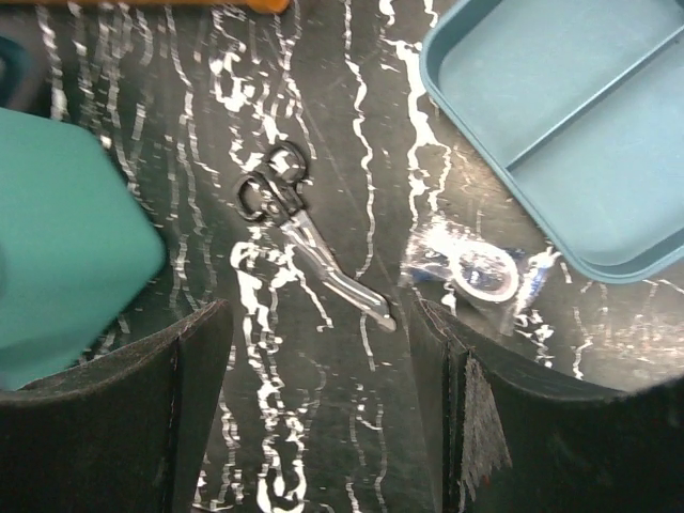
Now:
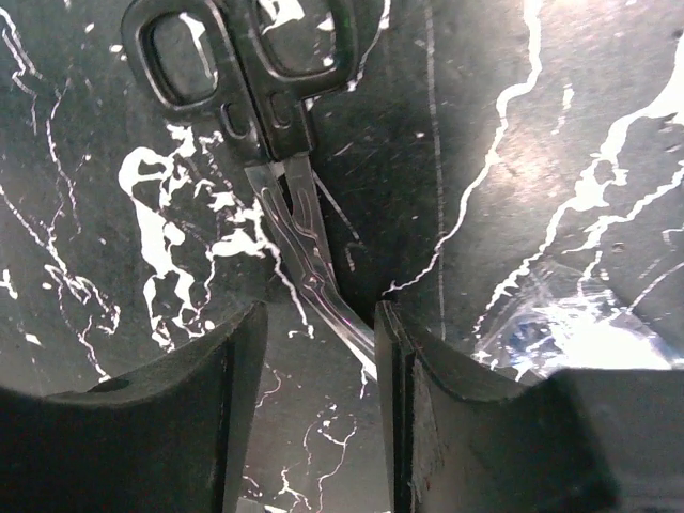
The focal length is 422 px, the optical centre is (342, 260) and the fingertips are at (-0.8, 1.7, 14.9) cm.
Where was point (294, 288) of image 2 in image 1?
[314, 292]
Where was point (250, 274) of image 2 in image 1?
[292, 293]
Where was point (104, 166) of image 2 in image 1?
[225, 257]
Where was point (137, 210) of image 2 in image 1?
[238, 275]
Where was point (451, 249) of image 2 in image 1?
[375, 239]
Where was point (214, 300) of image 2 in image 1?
[279, 318]
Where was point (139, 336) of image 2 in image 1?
[243, 364]
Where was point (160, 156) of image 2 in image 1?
[247, 243]
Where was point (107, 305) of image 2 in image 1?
[227, 346]
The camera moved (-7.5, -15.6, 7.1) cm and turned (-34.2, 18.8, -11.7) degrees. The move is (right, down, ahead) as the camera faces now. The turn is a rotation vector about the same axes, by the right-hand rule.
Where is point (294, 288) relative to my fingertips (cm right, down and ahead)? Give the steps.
Match in image 1: (314, 292)
Lens distortion: small
Corrected for the turn = (314, 292) rotated by (34.2, -18.8, 11.7) degrees = (169, -19)
Disparity in y = -19 − 288 = -307 px
Pixels from centre = -19 − 260 = -279 px
Depth = (focal length × move down − pixels from centre × move ahead) / disparity = (422 × (-15.6) − (-279) × 7.1) / (-307) = (-6583.2 − (-1980.9)) / (-307) = -4602.3 / (-307) = 15.0 cm
Right of the camera = (x − centre x) × depth / focal length = (294 − 342) × 15.0 / 422 = -1.7 cm
Down from the camera = (y − centre y) × depth / focal length = (288 − 260) × 15.0 / 422 = 1.0 cm
Offset = (right, down, depth) − fingertips = (-1.7, 1.0, 15.0) − (-0.8, 1.7, 14.9) = (-0.9, -0.7, 0.1) cm
Is that point where the fingertips would close? maybe
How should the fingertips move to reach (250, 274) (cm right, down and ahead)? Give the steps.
Match in image 1: (292, 293)
Lens distortion: small
Corrected for the turn = (292, 293) rotated by (34.2, -18.8, 11.7) degrees = (138, -27)
Disparity in y = -27 − 274 = -301 px
Pixels from centre = -27 − 260 = -287 px
Depth = (focal length × move down − pixels from centre × move ahead) / disparity = (422 × (-15.6) − (-287) × 7.1) / (-301) = (-6583.2 − (-2037.7)) / (-301) = -4545.5 / (-301) = 15.1 cm
Right of the camera = (x − centre x) × depth / focal length = (250 − 342) × 15.1 / 422 = -3.3 cm
Down from the camera = (y − centre y) × depth / focal length = (274 − 260) × 15.1 / 422 = 0.5 cm
Offset = (right, down, depth) − fingertips = (-3.3, 0.5, 15.1) − (-0.8, 1.7, 14.9) = (-2.5, -1.2, 0.2) cm
Is that point where the fingertips would close? maybe
